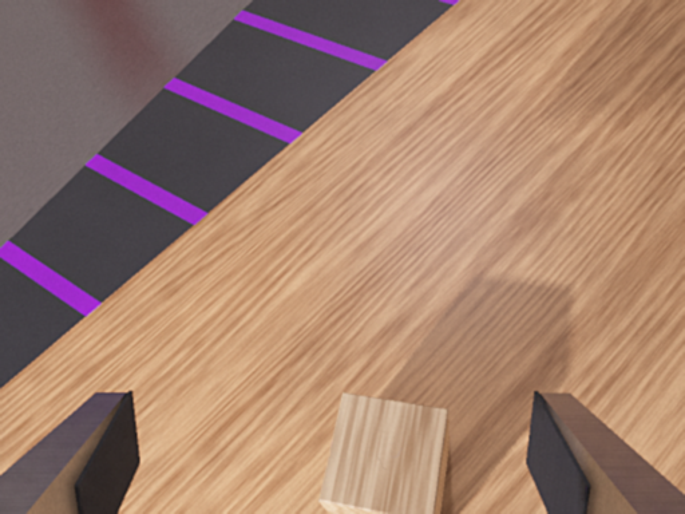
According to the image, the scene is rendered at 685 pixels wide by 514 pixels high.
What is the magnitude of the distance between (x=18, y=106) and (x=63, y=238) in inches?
52.46

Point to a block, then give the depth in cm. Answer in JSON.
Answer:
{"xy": [385, 458], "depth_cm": 16.7}

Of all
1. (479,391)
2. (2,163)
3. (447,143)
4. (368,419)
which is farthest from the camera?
(2,163)

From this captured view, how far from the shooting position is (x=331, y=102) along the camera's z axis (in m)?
0.279

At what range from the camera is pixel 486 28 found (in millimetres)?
286

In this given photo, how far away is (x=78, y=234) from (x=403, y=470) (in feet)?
0.550

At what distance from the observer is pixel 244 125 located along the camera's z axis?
280mm

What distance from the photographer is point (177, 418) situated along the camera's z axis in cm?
21.2

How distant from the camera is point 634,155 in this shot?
239 millimetres

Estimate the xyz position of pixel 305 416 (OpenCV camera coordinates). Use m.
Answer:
(-0.012, 0.050, 0.206)

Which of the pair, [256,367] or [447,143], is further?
[447,143]

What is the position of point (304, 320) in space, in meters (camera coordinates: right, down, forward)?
(-0.013, 0.022, 0.224)

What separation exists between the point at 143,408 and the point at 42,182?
3.946 feet

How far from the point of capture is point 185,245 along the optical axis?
0.816 feet

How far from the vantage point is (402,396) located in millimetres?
205

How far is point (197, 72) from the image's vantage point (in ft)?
0.992

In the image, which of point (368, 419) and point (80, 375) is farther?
point (80, 375)

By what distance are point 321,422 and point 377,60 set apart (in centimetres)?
16.3
